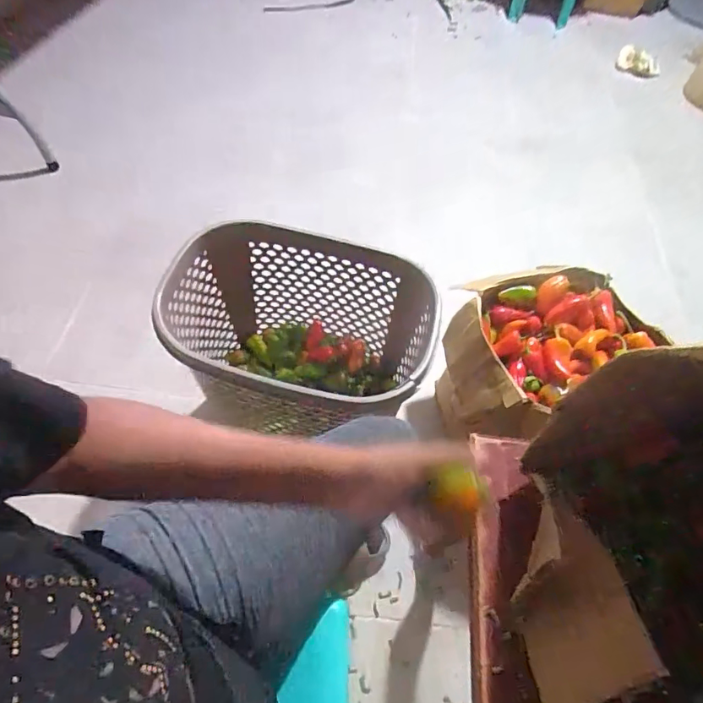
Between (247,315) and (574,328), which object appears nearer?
(574,328)

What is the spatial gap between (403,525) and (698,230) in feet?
4.89

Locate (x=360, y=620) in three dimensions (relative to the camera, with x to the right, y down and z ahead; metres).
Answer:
(0.016, 0.497, 0.903)

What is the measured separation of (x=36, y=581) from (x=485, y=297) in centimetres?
88.3

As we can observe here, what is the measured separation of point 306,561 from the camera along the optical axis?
1.589 ft

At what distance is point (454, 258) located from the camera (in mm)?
2052

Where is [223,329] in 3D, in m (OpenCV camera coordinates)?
(-0.268, -0.047, 1.023)

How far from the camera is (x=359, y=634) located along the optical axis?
894 mm

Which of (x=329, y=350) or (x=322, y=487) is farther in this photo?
(x=329, y=350)

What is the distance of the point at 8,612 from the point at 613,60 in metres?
2.95

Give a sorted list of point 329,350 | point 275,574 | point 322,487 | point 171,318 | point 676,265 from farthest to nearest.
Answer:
point 676,265, point 329,350, point 171,318, point 275,574, point 322,487

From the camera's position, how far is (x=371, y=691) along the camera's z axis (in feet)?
2.81

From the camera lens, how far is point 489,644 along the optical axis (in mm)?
528

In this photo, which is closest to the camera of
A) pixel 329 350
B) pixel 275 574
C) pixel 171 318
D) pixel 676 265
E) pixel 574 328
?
pixel 275 574

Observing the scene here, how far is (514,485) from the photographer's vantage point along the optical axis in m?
0.62

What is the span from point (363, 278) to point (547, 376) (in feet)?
1.24

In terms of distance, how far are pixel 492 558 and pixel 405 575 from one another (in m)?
0.41

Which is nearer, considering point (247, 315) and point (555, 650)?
point (555, 650)

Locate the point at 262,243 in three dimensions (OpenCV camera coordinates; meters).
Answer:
(-0.167, -0.202, 0.917)

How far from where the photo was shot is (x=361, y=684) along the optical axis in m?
0.86

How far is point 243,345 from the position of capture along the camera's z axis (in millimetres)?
1123

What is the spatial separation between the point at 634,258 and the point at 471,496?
1.73m

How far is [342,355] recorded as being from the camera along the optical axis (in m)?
1.01
